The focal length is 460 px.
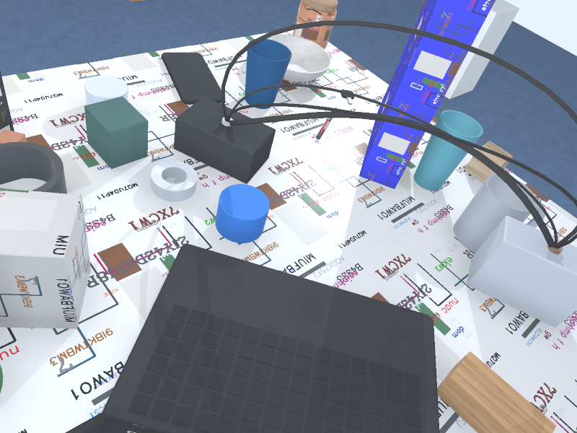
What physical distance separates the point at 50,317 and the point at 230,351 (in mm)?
169

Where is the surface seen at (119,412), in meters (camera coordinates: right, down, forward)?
(-0.143, 0.165, 0.390)

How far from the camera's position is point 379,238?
2.052 ft

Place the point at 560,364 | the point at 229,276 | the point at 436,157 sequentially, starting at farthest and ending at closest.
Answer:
the point at 436,157
the point at 560,364
the point at 229,276

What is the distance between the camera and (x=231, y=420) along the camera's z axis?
1.331ft

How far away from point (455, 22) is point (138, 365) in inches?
19.65

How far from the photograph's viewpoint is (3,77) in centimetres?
67.8

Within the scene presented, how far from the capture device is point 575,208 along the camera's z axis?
8.152ft

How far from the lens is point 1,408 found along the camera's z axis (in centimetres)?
38.3

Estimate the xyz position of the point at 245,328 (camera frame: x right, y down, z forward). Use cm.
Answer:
(-4.4, 11.4, 47.1)

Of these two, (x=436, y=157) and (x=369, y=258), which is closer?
(x=369, y=258)

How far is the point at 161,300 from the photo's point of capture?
472 millimetres

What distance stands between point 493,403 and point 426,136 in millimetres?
510

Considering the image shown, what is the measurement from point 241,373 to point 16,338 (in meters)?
0.209

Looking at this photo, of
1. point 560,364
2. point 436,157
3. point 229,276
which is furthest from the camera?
point 436,157

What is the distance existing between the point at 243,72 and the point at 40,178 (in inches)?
16.47

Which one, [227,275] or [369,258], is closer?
[227,275]

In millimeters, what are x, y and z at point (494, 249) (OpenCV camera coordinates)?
(248, 40, 558)

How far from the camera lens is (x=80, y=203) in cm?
41.1

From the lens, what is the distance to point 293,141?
73.4 cm

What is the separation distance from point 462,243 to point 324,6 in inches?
21.18

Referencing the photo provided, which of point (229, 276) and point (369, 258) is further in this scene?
point (369, 258)

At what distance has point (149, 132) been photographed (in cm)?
66.8
